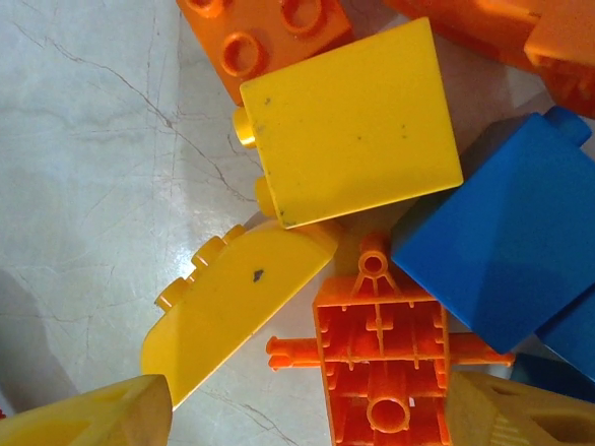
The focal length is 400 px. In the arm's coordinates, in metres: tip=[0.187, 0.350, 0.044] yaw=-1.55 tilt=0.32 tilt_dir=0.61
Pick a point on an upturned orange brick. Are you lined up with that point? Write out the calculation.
Upturned orange brick: pixel (387, 377)
Going straight down, the gripper lands at: (314, 373)
Error right in the image ≈ 0.019 m
Error up in the image ≈ 0.000 m
Image right, in the arm's axes = (cos(yaw), sin(yaw)) = (cos(-1.55), sin(-1.55)) = (0.021, -1.000)
Image up, in the arm's axes = (-sin(yaw), cos(yaw)) = (1.000, 0.021)
Move = error right × image right + error up × image up = 0.019 × (0.021, -1.000) + 0.000 × (1.000, 0.021) = (0.000, -0.019) m
Goal = tip + move = (0.187, 0.350) + (0.000, -0.019) = (0.187, 0.331) m
Length of the move = √(0.000² + (-0.019)²) = 0.019 m
Lined up (within 0.02 m)? 0.019 < 0.02, so yes
